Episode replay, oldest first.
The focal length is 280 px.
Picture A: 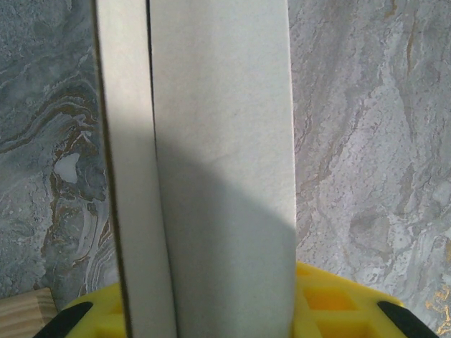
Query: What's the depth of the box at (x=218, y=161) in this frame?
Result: 5.7 cm
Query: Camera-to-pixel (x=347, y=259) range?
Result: 19.9 cm
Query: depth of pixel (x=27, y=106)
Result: 19.9 cm
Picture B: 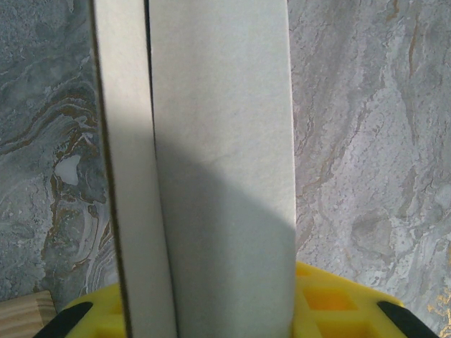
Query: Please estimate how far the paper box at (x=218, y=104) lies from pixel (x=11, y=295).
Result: 24.1 cm
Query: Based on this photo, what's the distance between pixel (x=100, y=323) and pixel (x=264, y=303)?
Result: 3.4 cm
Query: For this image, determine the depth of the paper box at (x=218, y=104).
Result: 5.6 cm
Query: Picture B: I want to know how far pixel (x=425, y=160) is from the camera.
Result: 19.2 cm
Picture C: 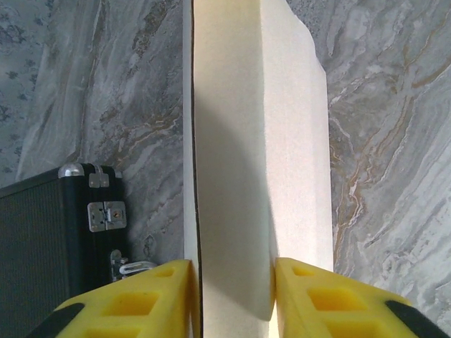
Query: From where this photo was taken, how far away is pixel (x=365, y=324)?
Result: 5.7 cm
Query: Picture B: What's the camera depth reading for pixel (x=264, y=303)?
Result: 5.8 cm
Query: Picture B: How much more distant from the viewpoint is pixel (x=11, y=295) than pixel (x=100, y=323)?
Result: 14.9 cm
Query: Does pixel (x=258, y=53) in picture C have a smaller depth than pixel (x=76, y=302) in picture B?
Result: no
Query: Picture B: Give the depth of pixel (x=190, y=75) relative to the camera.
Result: 5.7 cm
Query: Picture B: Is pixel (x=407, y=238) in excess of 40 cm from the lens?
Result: no
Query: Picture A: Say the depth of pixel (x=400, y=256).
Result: 19.7 cm
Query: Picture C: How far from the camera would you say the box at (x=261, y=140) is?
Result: 8.6 cm
